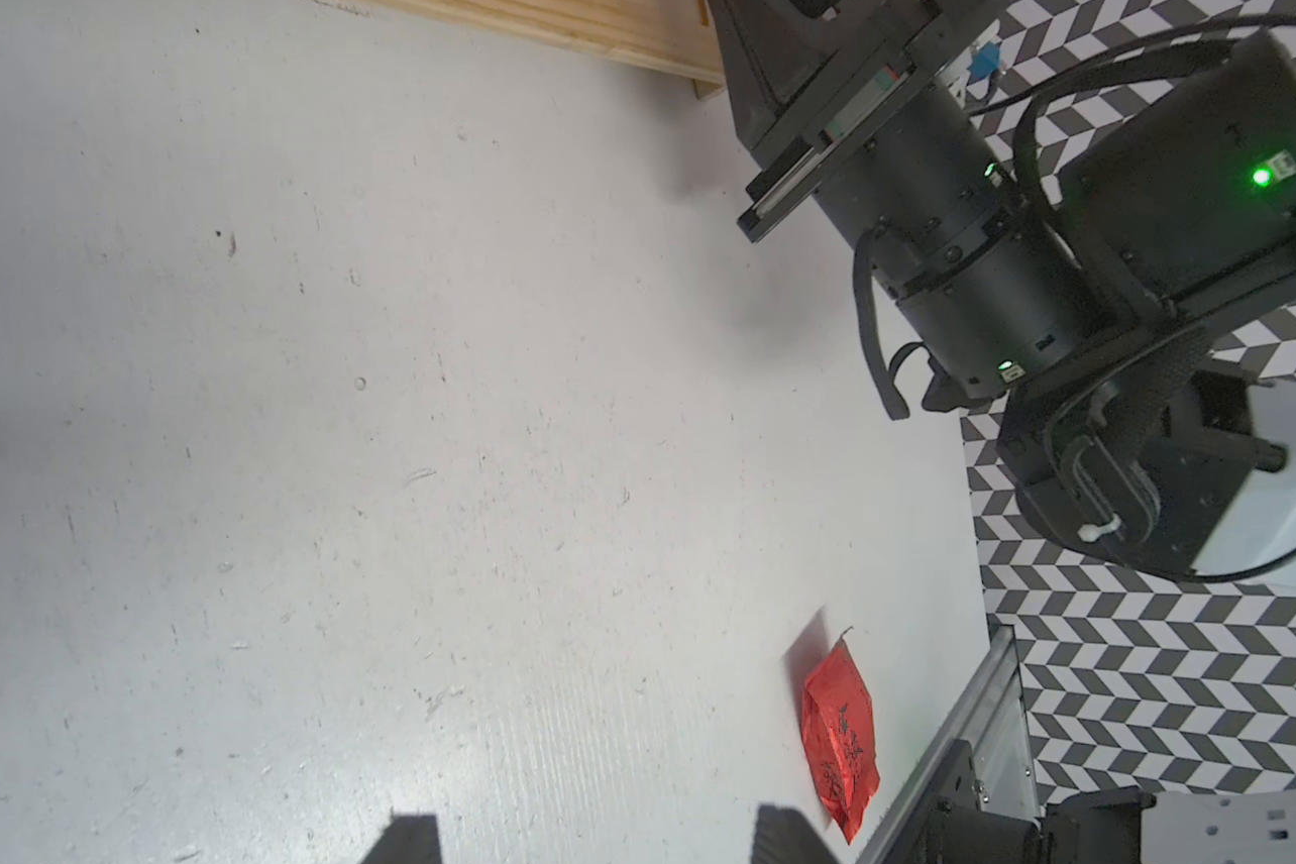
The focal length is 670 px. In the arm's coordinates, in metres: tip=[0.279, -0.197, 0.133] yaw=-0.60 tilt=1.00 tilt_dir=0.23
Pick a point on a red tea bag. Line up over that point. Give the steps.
Red tea bag: at (841, 747)
Going straight down, the gripper lands at: (242, 721)
Gap right in the picture: about 0.314 m
Gap up in the picture: about -0.048 m
Picture right, in the arm's axes = (cos(yaw), sin(yaw)) = (cos(-0.60), sin(-0.60)) = (0.825, -0.565)
Picture up, in the arm's axes = (-sin(yaw), cos(yaw)) = (0.565, 0.825)
Move = gap right * picture right + gap up * picture up = 0.314 * (0.825, -0.565) + (-0.048) * (0.565, 0.825) = (0.232, -0.217) m
New position = tip + move = (0.279, -0.197) + (0.232, -0.217) = (0.511, -0.414) m
Distance to move = sqrt(0.232^2 + (-0.217)^2) = 0.318 m
Lined up to begin with (within 0.02 m)? 0.318 >= 0.02, so no
